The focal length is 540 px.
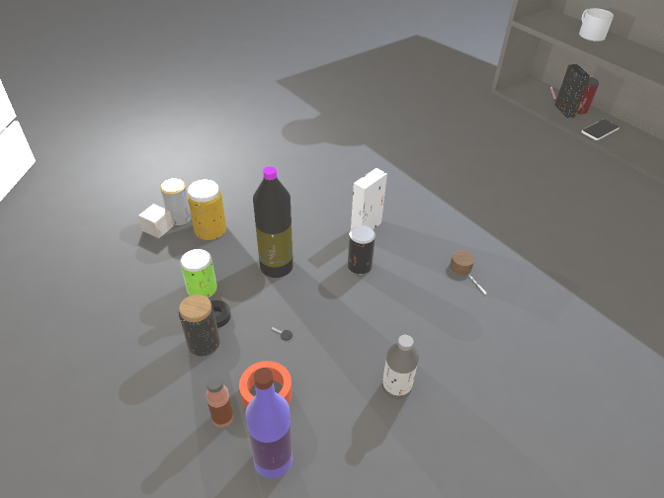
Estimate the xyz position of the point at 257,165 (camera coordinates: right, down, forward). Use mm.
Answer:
(-240, -270, 1764)

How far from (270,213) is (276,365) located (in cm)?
34.4

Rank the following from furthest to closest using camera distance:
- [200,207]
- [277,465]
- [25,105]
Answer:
1. [25,105]
2. [200,207]
3. [277,465]

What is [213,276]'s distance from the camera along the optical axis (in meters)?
1.345

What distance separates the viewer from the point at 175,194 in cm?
147.1

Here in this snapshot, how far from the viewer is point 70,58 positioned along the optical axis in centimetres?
224.6

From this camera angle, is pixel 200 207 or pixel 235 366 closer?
pixel 235 366

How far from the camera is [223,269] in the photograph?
1437mm

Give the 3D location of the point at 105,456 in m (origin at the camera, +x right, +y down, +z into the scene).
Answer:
(-0.442, 0.405, 1.076)

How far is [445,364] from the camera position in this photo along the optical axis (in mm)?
1241

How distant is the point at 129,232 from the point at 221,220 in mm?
265

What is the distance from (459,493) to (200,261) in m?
0.759

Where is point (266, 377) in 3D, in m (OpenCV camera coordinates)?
(-0.104, 0.203, 0.862)

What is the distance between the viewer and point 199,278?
130.3cm

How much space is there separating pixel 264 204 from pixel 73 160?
0.853 meters

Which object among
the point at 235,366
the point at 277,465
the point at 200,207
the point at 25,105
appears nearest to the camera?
the point at 277,465

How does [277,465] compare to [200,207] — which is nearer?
[277,465]

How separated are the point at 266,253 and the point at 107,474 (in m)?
0.585

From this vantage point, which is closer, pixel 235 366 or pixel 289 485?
pixel 289 485

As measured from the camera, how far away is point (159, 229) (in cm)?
150.0

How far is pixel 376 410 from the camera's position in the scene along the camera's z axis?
1155mm

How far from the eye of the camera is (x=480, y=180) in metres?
1.739

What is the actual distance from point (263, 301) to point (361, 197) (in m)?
0.371
